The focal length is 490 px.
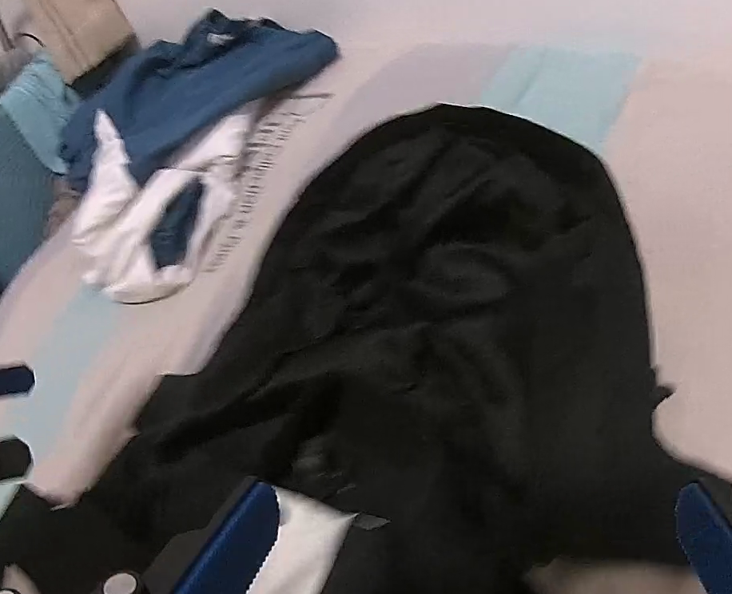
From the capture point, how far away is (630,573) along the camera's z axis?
0.192m

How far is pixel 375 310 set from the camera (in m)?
0.337

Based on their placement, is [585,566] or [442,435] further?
[442,435]

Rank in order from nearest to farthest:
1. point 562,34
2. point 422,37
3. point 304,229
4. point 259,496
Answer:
point 259,496 < point 304,229 < point 562,34 < point 422,37

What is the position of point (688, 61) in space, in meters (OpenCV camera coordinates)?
(0.340, -0.282, 0.419)

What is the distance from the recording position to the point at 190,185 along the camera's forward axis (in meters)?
0.512

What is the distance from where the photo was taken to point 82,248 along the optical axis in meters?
0.502

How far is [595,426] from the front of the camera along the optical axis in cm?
23.9

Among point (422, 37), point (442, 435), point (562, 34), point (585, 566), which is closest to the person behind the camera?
point (585, 566)

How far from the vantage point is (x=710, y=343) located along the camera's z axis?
0.259m

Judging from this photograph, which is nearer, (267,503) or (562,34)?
(267,503)

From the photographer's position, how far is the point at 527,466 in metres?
0.232

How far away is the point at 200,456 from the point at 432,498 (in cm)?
15.0

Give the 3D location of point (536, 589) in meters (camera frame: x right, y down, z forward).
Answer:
(0.078, 0.143, 0.198)

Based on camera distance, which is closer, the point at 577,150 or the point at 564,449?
the point at 564,449

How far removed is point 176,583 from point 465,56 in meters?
0.601

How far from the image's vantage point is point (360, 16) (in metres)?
0.620

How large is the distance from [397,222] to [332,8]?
18.59 inches

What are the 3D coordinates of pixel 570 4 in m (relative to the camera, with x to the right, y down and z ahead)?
(0.216, -0.357, 0.471)

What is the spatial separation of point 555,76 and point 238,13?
0.536 meters

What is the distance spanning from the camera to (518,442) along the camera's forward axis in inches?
9.49

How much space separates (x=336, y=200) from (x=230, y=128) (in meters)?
0.270
